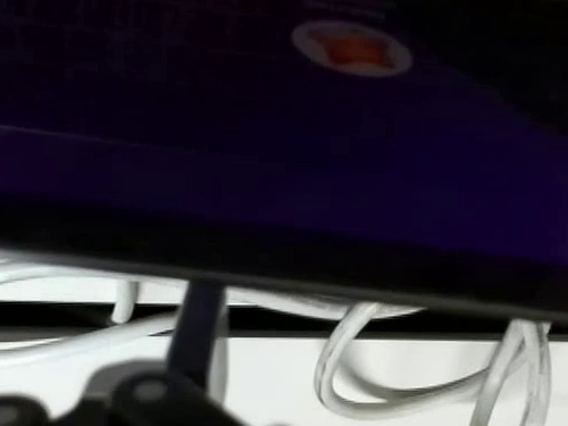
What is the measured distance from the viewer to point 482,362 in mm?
402

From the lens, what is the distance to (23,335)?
0.391m

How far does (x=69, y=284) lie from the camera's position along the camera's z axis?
0.372 m

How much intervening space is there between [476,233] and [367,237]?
20 mm

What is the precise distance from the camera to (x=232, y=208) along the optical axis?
13.4 cm

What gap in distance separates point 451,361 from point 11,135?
303 mm

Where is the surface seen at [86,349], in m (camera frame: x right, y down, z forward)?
(-0.090, 0.062, 0.382)

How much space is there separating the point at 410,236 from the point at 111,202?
0.048 meters

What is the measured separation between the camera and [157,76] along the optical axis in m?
0.165

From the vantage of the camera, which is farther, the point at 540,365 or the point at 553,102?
the point at 540,365

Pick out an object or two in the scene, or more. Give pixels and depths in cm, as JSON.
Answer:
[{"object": "laptop screen", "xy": [249, 140], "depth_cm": 15.2}]

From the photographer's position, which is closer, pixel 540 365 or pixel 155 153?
pixel 155 153

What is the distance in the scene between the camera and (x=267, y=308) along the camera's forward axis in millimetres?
383

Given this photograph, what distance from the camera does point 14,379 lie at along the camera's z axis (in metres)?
0.400

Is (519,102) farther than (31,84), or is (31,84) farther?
(519,102)

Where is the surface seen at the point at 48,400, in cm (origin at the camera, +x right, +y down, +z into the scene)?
(-11.5, 9.1, 40.7)

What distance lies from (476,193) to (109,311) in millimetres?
270

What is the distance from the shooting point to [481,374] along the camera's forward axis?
404 mm
